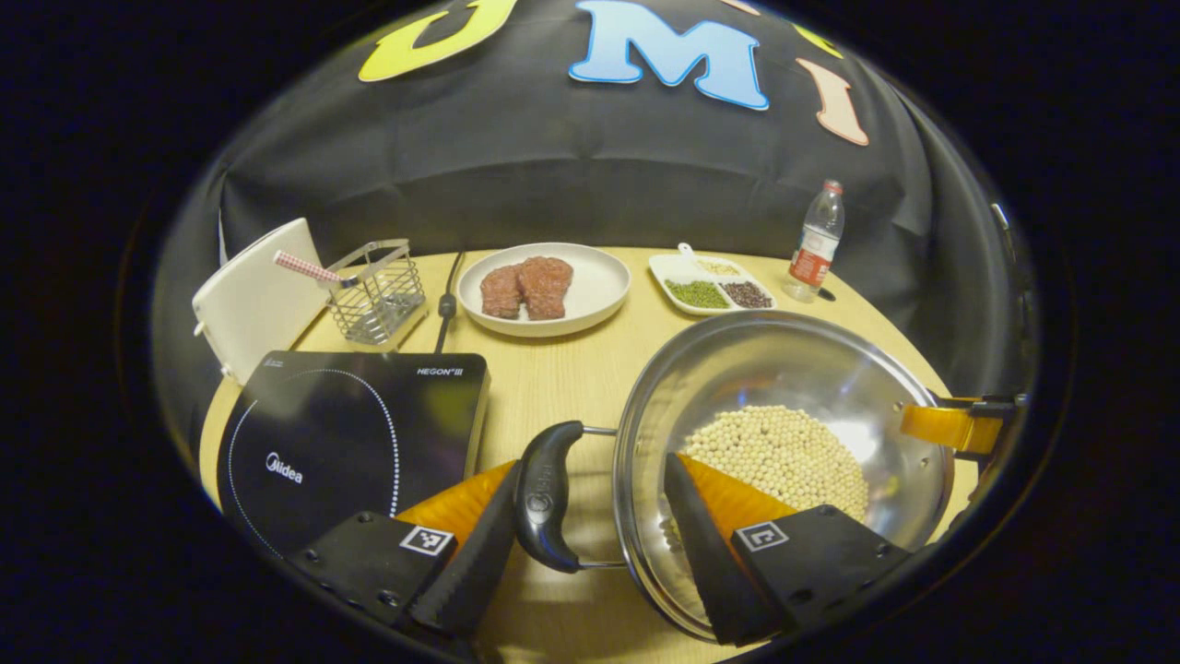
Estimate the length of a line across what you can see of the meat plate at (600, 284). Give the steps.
Actual size ≈ 21.5 cm
Edges: (456, 290), (628, 290)
Size in pixels = 628 − 456 = 172 px
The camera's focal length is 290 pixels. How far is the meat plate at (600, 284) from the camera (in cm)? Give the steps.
Depth = focal length × actual size / size in pixels = 290 × 21.5 / 172 = 36.2 cm
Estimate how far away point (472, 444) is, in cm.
14.9
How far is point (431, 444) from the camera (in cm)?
13.9
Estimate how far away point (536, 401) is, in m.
0.24
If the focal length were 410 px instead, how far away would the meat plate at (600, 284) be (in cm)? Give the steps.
Depth = focal length × actual size / size in pixels = 410 × 21.5 / 172 = 51.2 cm
